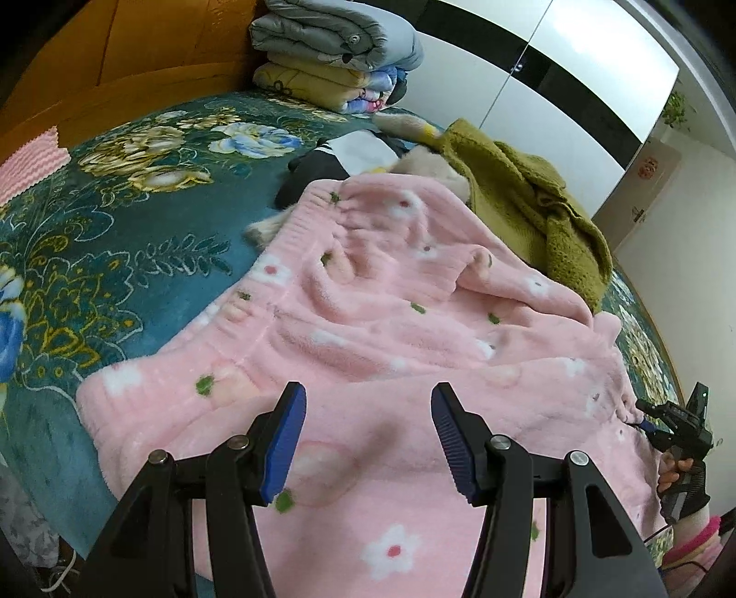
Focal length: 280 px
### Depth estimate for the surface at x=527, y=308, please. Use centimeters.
About 24.9 centimeters.

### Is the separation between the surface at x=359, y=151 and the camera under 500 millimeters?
Yes

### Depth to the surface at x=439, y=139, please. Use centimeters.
Estimated at 37.4 centimeters.

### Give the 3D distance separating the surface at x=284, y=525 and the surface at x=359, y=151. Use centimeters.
Approximately 43.1 centimeters.

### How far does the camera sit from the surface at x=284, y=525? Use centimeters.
10.8 centimeters.

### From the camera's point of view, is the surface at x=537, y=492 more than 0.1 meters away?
No

